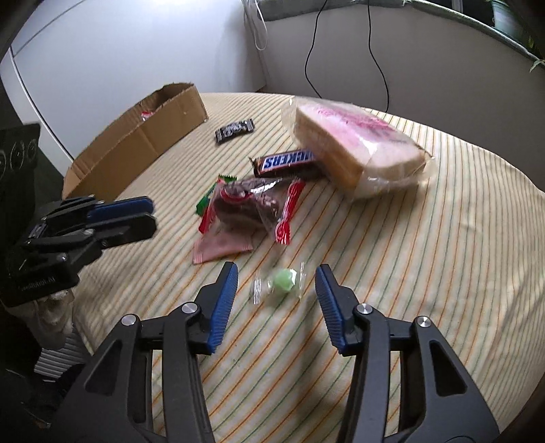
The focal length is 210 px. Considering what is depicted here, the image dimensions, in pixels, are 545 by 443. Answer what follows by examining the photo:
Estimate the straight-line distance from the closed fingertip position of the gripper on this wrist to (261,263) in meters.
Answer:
0.02

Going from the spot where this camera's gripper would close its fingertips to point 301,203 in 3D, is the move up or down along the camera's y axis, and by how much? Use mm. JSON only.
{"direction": "up", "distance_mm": 46}

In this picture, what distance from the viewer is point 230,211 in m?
0.15

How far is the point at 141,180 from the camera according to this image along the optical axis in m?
0.24

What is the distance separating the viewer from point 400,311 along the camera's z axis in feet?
0.34

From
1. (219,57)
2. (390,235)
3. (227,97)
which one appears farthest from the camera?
(219,57)

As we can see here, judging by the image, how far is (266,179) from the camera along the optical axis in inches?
6.15

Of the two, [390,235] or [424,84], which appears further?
[424,84]

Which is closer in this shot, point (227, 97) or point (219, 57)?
point (227, 97)

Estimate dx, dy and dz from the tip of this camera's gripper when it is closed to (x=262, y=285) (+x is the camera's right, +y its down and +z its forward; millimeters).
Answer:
(-9, 10, 7)

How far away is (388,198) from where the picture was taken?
0.15 m

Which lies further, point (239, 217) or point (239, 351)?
point (239, 217)

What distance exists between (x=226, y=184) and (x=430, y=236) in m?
0.16

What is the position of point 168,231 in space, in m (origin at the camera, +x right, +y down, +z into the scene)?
(-0.099, 0.015, 0.179)

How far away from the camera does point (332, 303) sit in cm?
8.3

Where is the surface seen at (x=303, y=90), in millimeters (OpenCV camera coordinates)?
(92, -382, 554)

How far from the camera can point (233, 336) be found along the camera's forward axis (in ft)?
0.39

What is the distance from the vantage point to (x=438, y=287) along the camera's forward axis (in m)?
0.10

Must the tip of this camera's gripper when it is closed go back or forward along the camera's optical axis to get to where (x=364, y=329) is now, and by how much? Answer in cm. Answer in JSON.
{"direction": "back", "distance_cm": 6.2}

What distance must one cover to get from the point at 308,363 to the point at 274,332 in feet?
0.10

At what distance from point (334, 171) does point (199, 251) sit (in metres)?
0.12

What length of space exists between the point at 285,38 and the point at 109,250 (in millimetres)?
637

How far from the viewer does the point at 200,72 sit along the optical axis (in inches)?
17.37

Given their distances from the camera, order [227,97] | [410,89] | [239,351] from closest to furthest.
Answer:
[239,351] → [227,97] → [410,89]

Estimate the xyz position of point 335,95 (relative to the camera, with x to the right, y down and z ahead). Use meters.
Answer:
(0.175, -0.339, 0.509)

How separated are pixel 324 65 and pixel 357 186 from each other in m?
0.51

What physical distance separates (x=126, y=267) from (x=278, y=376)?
6.57 inches
